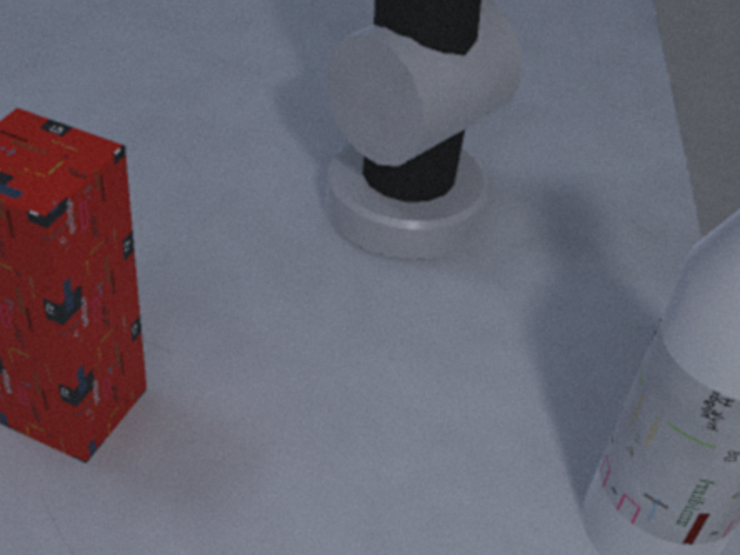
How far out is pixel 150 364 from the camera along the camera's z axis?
64.1 cm

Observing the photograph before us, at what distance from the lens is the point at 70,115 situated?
830 mm

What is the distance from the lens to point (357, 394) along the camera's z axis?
63.9 cm

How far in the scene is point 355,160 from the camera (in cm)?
75.9

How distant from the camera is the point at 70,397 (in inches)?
21.31

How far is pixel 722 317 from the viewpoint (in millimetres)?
443

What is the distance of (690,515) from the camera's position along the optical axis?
1.696 feet

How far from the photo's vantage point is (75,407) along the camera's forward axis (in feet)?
1.789

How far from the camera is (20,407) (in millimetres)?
571
